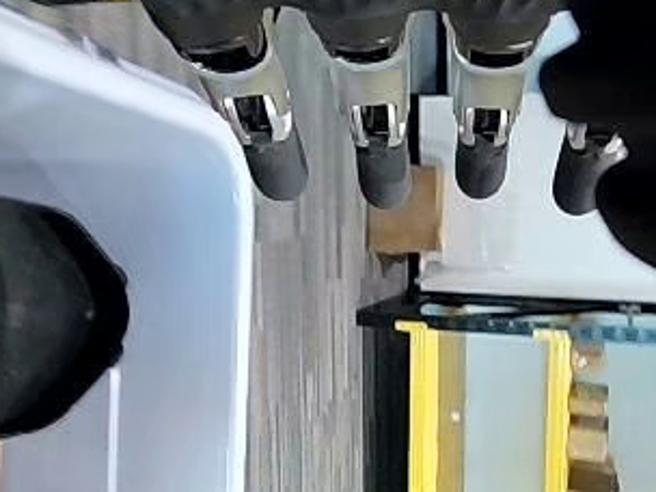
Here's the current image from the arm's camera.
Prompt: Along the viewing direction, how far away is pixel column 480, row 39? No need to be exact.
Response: Roughly 12 cm

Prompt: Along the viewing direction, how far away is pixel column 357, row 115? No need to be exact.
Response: Roughly 17 cm

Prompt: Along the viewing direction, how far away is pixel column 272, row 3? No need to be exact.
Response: Roughly 10 cm

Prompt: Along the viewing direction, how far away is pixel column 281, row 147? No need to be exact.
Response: Roughly 16 cm

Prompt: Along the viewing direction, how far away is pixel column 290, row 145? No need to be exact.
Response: Roughly 16 cm

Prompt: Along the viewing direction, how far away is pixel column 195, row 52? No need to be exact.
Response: Roughly 13 cm

